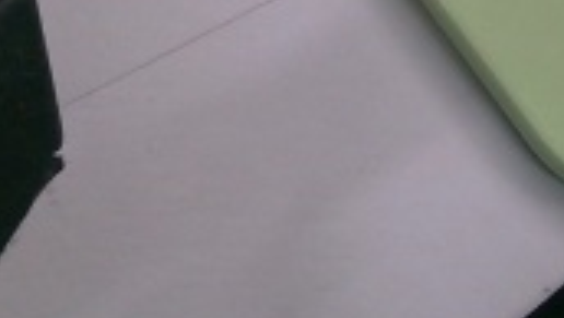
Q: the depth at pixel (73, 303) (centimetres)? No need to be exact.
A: 17cm.
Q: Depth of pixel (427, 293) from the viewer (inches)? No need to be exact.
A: 7in.
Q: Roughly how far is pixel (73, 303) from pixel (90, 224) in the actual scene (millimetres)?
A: 18mm.
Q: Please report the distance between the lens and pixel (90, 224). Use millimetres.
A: 172mm.
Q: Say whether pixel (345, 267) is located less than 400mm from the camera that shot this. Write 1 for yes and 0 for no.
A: 1
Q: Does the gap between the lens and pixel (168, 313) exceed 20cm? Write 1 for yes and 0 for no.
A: 0
